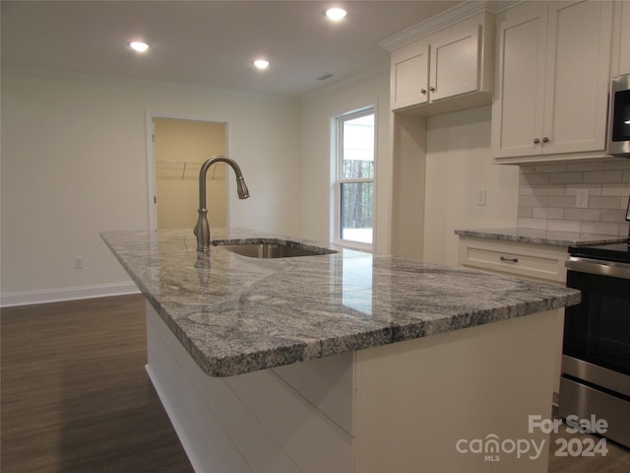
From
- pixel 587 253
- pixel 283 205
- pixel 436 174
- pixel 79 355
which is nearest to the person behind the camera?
pixel 587 253

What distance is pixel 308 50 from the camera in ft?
12.2

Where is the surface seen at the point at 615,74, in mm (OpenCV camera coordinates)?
(1484, -799, 2146)

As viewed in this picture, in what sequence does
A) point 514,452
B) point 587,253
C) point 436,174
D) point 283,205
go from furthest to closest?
1. point 283,205
2. point 436,174
3. point 587,253
4. point 514,452

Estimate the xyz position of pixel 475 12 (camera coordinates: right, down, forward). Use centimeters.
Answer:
(102, -142, 276)

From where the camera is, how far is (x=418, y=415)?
0.89 meters

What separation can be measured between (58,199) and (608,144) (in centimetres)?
476

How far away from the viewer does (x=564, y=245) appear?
2166 mm

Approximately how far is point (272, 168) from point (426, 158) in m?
2.43

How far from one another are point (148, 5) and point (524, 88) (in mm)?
2437

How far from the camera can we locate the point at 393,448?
0.85m

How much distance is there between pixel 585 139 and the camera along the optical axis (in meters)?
2.29

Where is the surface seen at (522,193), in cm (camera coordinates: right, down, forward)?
(140, -29, 294)

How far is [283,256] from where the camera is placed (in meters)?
2.33

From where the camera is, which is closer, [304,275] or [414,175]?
[304,275]

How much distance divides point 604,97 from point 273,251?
188cm

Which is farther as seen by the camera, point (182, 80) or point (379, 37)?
point (182, 80)

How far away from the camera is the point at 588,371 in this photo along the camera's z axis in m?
2.09

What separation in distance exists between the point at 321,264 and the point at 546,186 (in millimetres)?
2014

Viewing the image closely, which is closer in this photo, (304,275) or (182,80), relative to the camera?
(304,275)

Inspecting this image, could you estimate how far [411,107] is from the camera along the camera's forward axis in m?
3.33

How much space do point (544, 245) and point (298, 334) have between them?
198cm

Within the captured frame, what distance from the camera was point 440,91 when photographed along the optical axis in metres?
3.02
